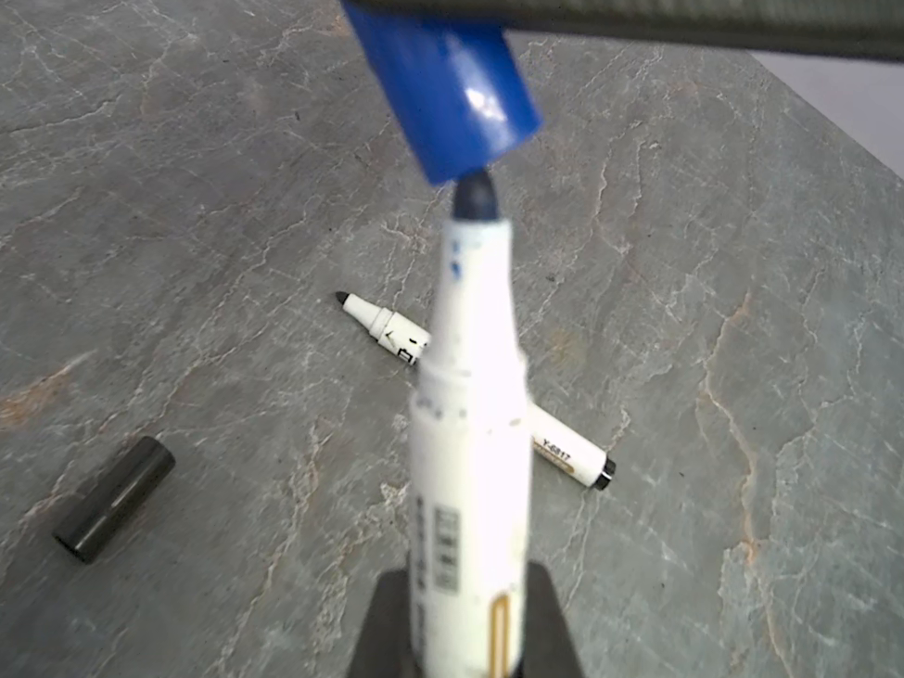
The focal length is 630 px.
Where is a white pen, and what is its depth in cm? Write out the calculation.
Location: (465, 429)
Endpoints: (410, 495), (529, 494)
Apparent size = √((529 - 410)² + (495 - 494)²) = 119 px
Real size ≈ 1.2 cm
Depth = focal length · real size / apparent size = 630 · 1.2 / 119 = 6.4 cm
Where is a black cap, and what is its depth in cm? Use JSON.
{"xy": [144, 464], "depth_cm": 19.0}
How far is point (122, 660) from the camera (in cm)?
17.2
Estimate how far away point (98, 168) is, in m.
0.257
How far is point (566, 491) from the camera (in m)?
0.241
